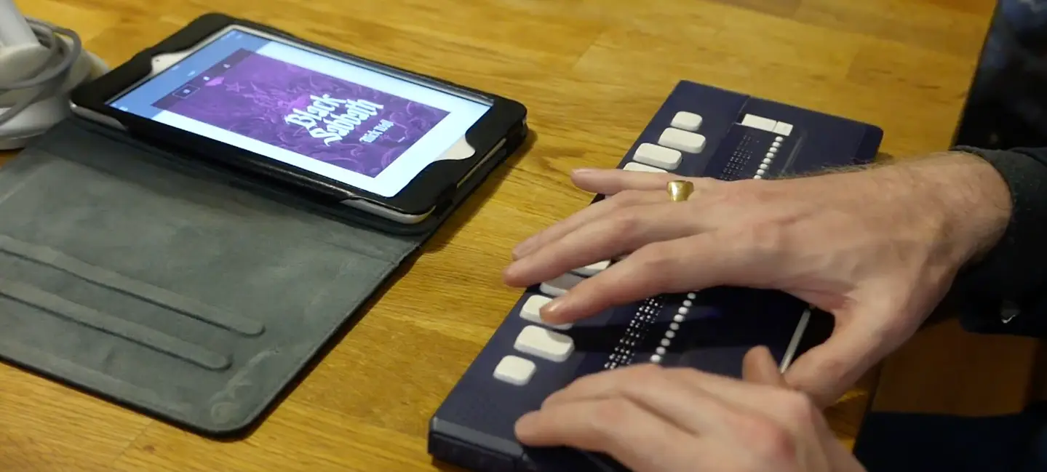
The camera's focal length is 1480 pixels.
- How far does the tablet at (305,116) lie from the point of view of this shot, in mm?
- 726mm
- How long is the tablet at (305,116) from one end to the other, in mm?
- 205mm
